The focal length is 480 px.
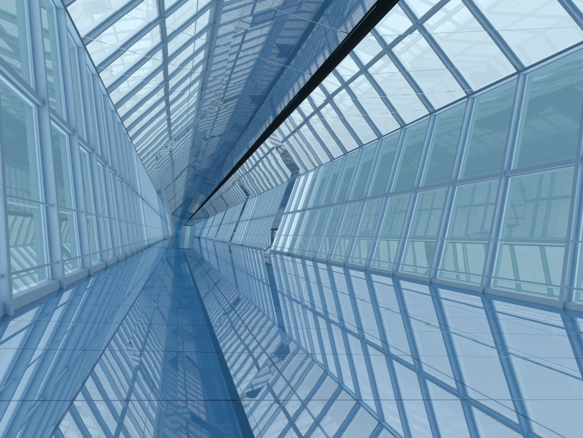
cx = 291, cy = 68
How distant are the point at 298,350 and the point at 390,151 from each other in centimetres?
3556

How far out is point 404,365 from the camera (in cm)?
304

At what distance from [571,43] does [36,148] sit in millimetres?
52448

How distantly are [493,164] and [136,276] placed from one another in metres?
38.6

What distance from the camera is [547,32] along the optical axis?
802 centimetres

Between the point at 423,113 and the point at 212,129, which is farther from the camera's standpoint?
the point at 212,129

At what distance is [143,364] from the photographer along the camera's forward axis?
2710 mm

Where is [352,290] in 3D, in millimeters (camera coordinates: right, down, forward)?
(983, 3585, 7817)

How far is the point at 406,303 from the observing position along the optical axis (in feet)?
21.2

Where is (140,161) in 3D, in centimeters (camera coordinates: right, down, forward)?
(-748, 459, 2396)

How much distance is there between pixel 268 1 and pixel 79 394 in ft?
16.9

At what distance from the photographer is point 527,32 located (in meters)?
7.90

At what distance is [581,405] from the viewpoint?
245cm

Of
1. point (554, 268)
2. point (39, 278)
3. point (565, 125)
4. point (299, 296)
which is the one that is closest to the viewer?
point (299, 296)

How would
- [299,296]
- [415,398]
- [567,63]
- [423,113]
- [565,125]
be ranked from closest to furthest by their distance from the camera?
[415,398], [299,296], [423,113], [565,125], [567,63]

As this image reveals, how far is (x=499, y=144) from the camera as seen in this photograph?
42.1 metres

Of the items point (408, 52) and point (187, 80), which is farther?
point (187, 80)

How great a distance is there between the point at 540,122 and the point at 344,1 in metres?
45.2

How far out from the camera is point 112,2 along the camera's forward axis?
8078 millimetres

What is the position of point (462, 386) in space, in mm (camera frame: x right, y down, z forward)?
(941, 1752, 2661)

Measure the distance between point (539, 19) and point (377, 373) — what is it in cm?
610

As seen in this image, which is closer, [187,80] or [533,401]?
[533,401]

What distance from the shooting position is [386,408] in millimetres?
2221
